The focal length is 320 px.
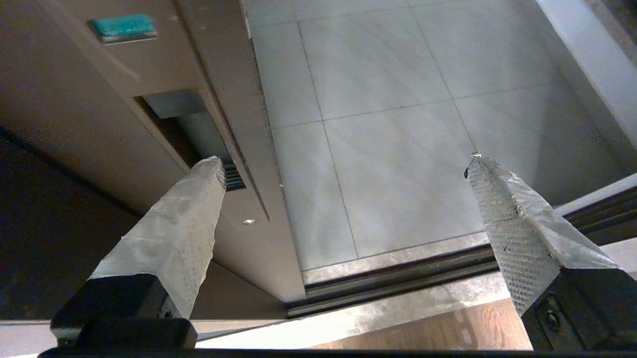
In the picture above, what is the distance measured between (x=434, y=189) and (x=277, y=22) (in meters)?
1.012

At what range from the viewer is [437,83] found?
1.413m

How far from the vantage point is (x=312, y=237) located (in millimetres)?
1179

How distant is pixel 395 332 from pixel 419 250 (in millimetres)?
321

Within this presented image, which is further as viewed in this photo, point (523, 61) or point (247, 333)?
point (523, 61)

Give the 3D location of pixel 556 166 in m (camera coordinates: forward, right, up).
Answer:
(1.363, 1.013, 0.068)

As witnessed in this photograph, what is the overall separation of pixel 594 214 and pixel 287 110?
106.7 cm

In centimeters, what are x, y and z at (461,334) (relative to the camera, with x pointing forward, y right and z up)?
(99.0, 44.0, -47.0)

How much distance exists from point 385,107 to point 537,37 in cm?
88.6

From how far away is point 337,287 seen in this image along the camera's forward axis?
3.632ft

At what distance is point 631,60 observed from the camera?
124.2 centimetres

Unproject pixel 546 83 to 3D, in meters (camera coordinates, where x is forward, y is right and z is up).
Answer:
(1.463, 1.044, 0.454)

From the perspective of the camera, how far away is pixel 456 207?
1.263 m

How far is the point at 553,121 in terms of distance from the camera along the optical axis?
1.410m

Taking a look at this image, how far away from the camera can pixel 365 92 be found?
137.3 centimetres

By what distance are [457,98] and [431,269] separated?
745 millimetres

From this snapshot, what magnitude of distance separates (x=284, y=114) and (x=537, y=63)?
1.211m

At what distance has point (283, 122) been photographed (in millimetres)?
1307

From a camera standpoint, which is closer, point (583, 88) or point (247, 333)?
point (247, 333)

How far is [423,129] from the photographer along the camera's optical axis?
4.384ft
